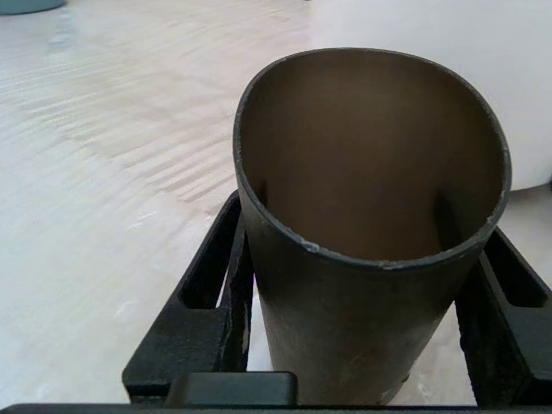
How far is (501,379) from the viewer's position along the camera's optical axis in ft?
0.252

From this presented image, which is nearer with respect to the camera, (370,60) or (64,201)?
(370,60)

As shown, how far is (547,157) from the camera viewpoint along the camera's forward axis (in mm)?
227

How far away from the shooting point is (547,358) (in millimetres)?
67

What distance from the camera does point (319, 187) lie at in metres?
0.146

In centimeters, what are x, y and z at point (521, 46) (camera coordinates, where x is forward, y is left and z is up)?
(18.2, -12.7, 8.3)

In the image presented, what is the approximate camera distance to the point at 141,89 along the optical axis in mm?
431

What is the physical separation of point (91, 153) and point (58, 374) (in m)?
0.205

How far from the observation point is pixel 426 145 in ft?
0.387

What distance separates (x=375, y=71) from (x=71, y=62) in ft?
1.555

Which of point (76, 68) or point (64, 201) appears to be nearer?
point (64, 201)

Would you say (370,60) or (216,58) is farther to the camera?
(216,58)

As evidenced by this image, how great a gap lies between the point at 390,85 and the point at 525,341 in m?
0.083

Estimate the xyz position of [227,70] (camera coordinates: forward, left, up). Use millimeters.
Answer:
(462, 57, 165)

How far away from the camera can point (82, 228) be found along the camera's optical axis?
0.266m

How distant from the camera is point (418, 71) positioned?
111 mm

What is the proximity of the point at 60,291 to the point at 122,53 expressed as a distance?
1.218ft
